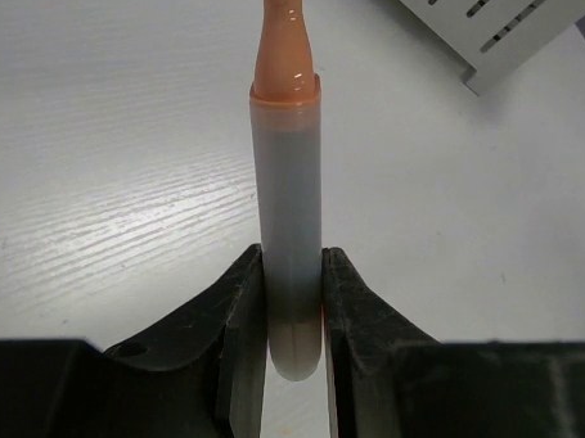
**Question:** point (x=163, y=185) vs point (x=311, y=221), which is further away
[A] point (x=311, y=221)
[B] point (x=163, y=185)
**Answer:** [B] point (x=163, y=185)

**Question:** Depth reading at point (x=216, y=49)?
[A] 34.4 centimetres
[B] 67.8 centimetres
**Answer:** [A] 34.4 centimetres

**Question:** camera to point (x=580, y=207) distance pls
[A] 71.5 centimetres
[B] 109.6 centimetres
[C] 46.6 centimetres
**Answer:** [C] 46.6 centimetres

**Question:** For this image, determine the depth of point (x=318, y=247).
[A] 26.6 centimetres
[B] 12.3 centimetres
**Answer:** [B] 12.3 centimetres

**Question:** Of point (x=165, y=111) and point (x=400, y=36), which lies nearer to the camera?
[A] point (x=165, y=111)
[B] point (x=400, y=36)
**Answer:** [A] point (x=165, y=111)

**Question:** How far off is point (x=163, y=185) from point (x=165, y=111)?
[A] 8.7 centimetres
[B] 5.0 centimetres
[C] 15.2 centimetres
**Answer:** [B] 5.0 centimetres

**Question:** how far apart point (x=400, y=36) and point (x=216, y=49)
[A] 6.3 centimetres
[B] 10.8 centimetres
[C] 18.5 centimetres
[D] 3.7 centimetres
**Answer:** [C] 18.5 centimetres

**Question:** Give an estimate of the distance between point (x=311, y=221) and point (x=580, y=207).
[A] 44.2 centimetres
[B] 90.5 centimetres
**Answer:** [A] 44.2 centimetres

